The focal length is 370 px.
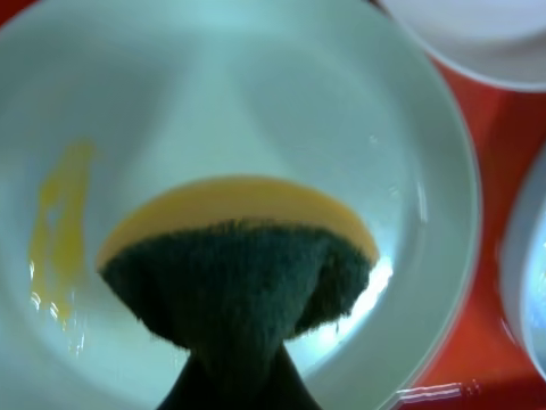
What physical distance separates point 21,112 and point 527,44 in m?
0.18

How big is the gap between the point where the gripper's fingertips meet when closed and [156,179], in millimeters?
63

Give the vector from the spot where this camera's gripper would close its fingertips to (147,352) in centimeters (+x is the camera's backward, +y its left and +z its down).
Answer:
(-5.2, 4.3, 2.6)

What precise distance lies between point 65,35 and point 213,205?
7.0 centimetres

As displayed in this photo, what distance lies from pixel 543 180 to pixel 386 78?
0.09m

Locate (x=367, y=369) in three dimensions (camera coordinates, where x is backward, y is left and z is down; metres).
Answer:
(-0.167, -0.042, 0.073)

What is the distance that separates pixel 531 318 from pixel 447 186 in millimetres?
93

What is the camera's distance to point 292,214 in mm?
144

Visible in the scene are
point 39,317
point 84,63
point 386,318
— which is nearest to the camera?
point 84,63

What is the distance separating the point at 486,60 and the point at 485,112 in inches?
0.84

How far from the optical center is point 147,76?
11.6cm

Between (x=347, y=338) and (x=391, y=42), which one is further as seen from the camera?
(x=347, y=338)

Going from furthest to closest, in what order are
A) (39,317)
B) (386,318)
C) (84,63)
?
(386,318)
(39,317)
(84,63)

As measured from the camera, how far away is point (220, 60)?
0.12m

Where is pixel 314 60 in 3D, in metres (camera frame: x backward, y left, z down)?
(-0.130, -0.014, -0.050)

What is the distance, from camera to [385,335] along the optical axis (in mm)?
168

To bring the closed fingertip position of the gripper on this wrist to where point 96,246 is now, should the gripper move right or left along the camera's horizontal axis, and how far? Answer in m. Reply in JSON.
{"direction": "left", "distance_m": 0.055}

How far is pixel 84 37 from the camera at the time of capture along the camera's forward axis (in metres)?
0.11

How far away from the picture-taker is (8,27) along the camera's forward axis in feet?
0.33

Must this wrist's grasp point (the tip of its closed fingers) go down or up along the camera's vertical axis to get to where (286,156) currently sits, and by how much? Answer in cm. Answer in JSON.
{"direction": "up", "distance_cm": 5.2}

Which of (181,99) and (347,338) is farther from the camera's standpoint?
(347,338)

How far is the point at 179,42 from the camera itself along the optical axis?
0.12 m

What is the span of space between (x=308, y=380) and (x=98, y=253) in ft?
0.36

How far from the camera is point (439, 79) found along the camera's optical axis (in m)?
0.14

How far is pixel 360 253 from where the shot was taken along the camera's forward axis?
0.16 m

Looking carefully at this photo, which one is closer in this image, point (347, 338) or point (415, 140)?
point (415, 140)

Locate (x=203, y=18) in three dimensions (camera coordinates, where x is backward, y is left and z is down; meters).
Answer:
(-0.114, 0.022, -0.058)
